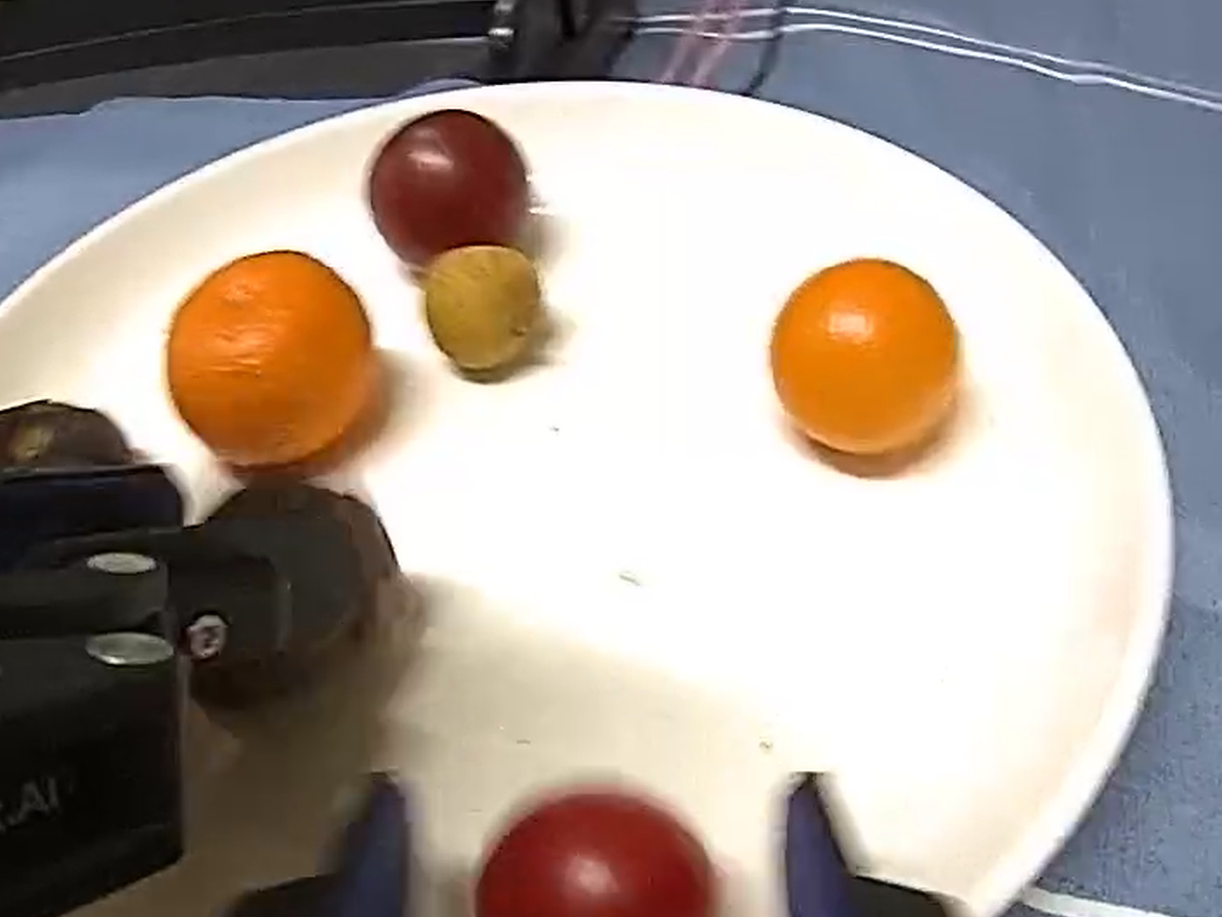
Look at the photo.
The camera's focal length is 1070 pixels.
object width the green fruit at (482, 293) - 2.6 cm
camera-nearest of the white oval plate at (656, 598) and the red tomato at (453, 169) - the white oval plate
depth to the green fruit at (482, 293) - 22.5 cm
